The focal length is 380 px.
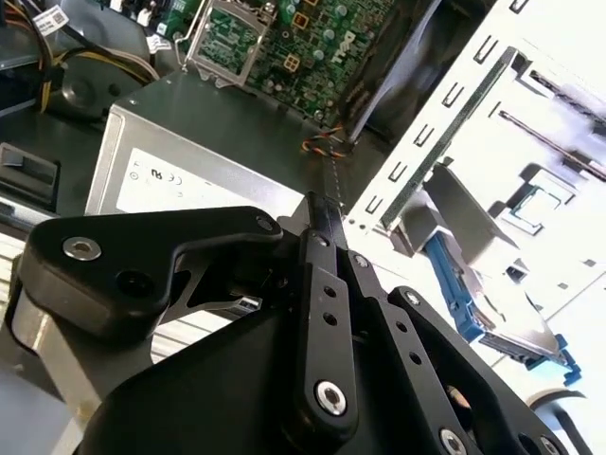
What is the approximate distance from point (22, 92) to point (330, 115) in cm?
24.3

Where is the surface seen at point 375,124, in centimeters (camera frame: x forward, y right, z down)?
(20.3, 4.0, -5.5)

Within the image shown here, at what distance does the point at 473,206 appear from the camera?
29.7 centimetres

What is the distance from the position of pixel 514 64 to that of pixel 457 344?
23.7 centimetres

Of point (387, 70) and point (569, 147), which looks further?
point (569, 147)

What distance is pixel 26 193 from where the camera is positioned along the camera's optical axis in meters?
0.22

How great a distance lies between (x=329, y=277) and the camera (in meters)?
0.10

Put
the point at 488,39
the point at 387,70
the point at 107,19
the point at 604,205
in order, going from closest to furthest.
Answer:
the point at 488,39, the point at 387,70, the point at 107,19, the point at 604,205

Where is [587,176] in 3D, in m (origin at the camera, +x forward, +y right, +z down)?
(0.348, 0.268, -0.047)

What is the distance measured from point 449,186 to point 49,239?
33.1 cm

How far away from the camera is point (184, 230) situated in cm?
9.0

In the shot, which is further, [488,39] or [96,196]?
[96,196]

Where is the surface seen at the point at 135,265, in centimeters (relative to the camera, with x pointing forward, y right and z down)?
(7.3, -3.3, 0.8)

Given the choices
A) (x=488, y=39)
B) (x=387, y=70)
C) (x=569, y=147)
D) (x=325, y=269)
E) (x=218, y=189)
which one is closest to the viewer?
(x=325, y=269)

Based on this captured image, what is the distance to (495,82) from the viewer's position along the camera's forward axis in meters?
0.26

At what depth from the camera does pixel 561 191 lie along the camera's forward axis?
371mm

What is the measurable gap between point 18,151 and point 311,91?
0.22 m

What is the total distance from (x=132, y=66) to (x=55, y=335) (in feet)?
1.02

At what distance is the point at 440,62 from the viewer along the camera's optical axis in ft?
0.60

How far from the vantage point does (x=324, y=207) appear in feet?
0.49

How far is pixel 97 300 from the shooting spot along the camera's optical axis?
2.49 inches

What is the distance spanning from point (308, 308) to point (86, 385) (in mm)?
43
